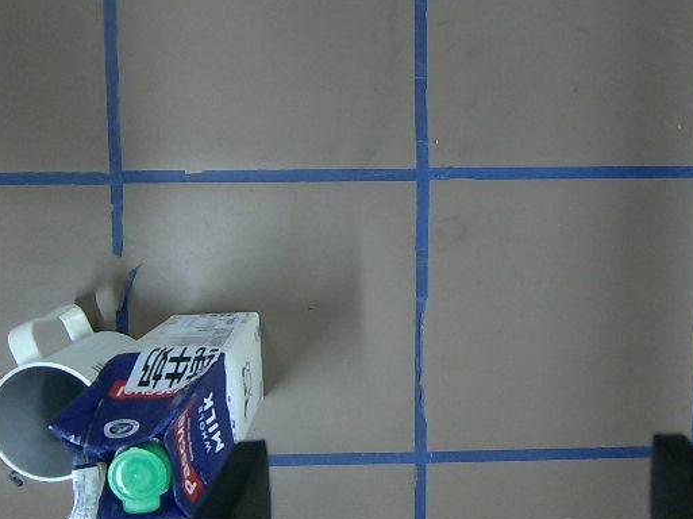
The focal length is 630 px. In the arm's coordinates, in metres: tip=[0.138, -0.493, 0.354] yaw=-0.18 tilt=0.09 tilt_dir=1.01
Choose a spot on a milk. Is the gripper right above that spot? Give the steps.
Milk: at (177, 422)
Going straight down, the gripper lands at: (411, 282)
Offset right in the image ~ -0.133 m
Offset up in the image ~ -0.052 m
Image right, in the arm's axes = (cos(yaw), sin(yaw)) = (cos(-0.18), sin(-0.18)) = (0.984, -0.179)
Image up, in the arm's axes = (-sin(yaw), cos(yaw)) = (0.179, 0.984)
Move = offset right * image right + offset up * image up = -0.133 * (0.984, -0.179) + (-0.052) * (0.179, 0.984) = (-0.140, -0.027) m
Goal = tip + move = (0.138, -0.493) + (-0.140, -0.027) = (-0.002, -0.520) m
Length of the move = sqrt((-0.140)**2 + (-0.027)**2) = 0.143 m
Lined up (within 0.02 m)? 0.143 >= 0.02, so no
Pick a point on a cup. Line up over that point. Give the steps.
Cup: at (29, 422)
Going straight down, the gripper lands at: (411, 282)
Offset right in the image ~ -0.279 m
Offset up in the image ~ -0.087 m
Image right, in the arm's axes = (cos(yaw), sin(yaw)) = (cos(-0.18), sin(-0.18)) = (0.984, -0.179)
Image up, in the arm's axes = (-sin(yaw), cos(yaw)) = (0.179, 0.984)
Move = offset right * image right + offset up * image up = -0.279 * (0.984, -0.179) + (-0.087) * (0.179, 0.984) = (-0.290, -0.036) m
Goal = tip + move = (0.138, -0.493) + (-0.290, -0.036) = (-0.152, -0.529) m
Length of the move = sqrt((-0.290)**2 + (-0.036)**2) = 0.292 m
Already lined up (within 0.02 m)? 0.292 >= 0.02, so no
